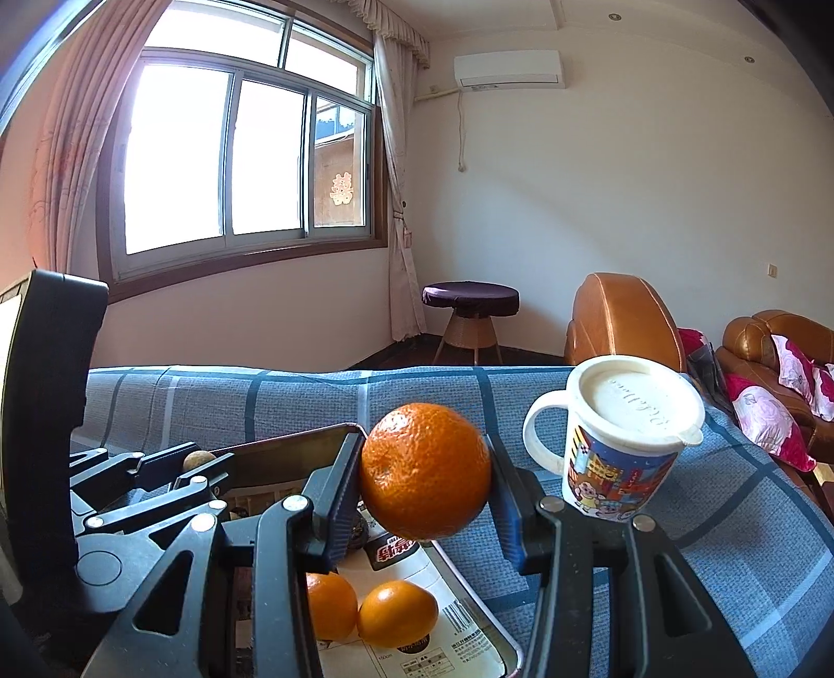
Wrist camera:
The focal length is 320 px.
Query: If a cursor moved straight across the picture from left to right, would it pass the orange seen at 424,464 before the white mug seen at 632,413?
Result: Yes
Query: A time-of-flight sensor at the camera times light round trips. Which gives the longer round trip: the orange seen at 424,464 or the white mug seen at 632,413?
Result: The white mug
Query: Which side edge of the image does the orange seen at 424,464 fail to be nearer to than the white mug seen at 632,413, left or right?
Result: Right
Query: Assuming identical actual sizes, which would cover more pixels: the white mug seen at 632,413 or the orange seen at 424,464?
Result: The orange
